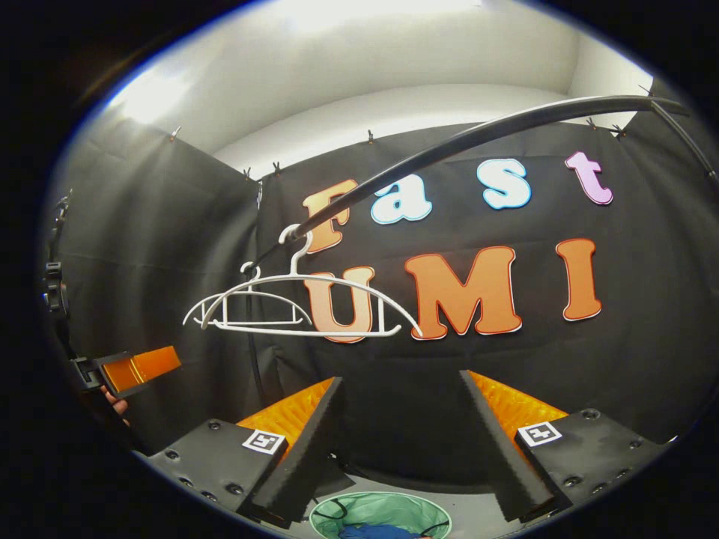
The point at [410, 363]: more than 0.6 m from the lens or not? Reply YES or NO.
YES
